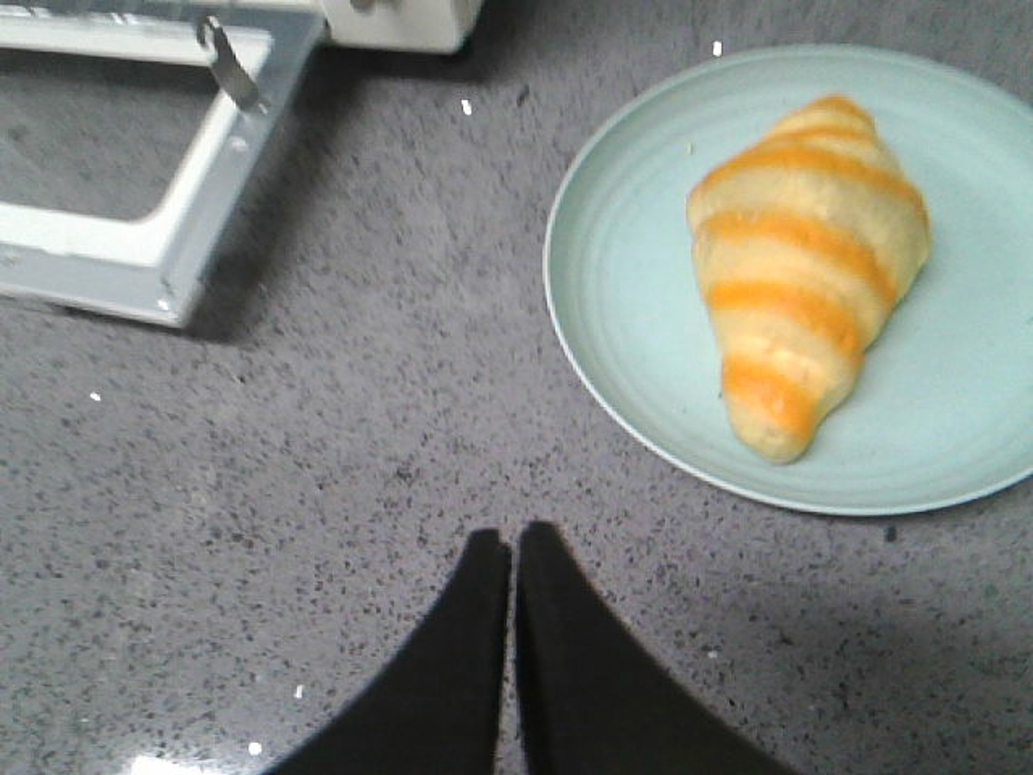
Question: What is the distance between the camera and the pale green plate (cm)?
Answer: 30.7 centimetres.

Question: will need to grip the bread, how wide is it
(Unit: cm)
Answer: 7.8 centimetres.

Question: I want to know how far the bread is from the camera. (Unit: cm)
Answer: 25.9 centimetres.

